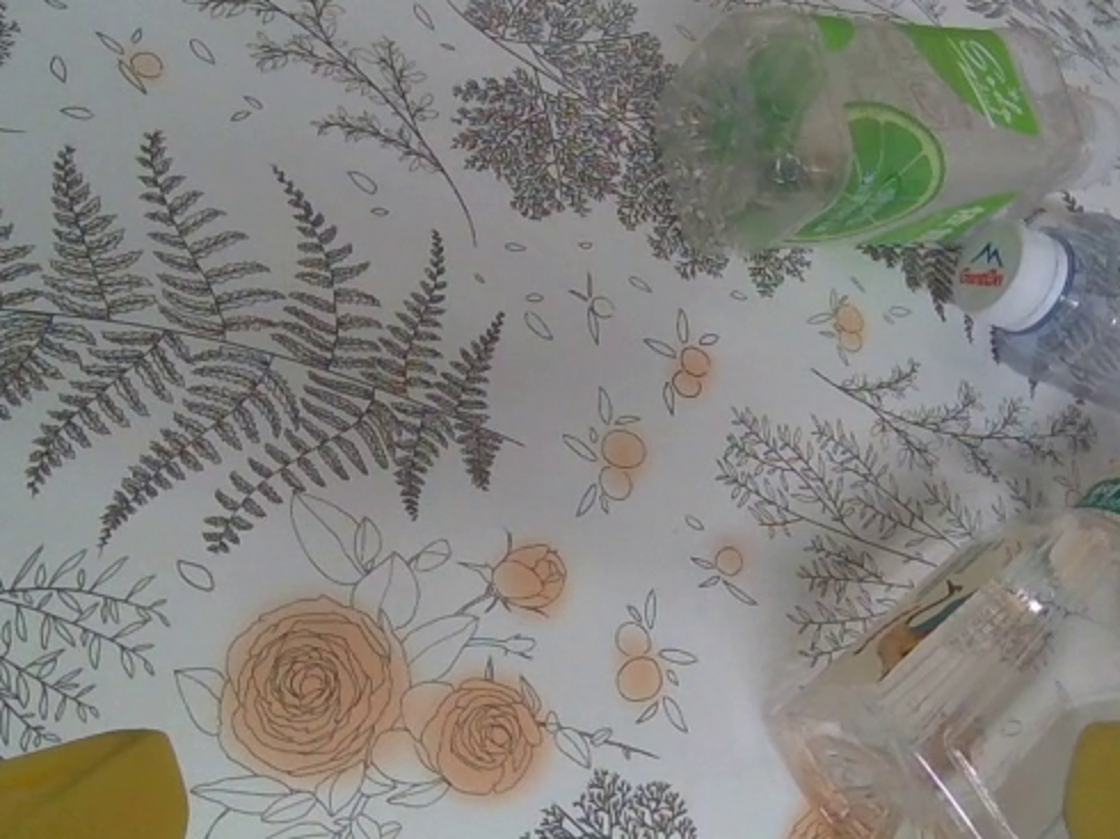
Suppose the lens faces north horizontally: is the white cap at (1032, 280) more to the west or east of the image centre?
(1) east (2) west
1
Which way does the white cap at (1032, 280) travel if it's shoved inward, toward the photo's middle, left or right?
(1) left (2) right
1
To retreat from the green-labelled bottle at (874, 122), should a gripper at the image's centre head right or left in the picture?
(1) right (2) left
2
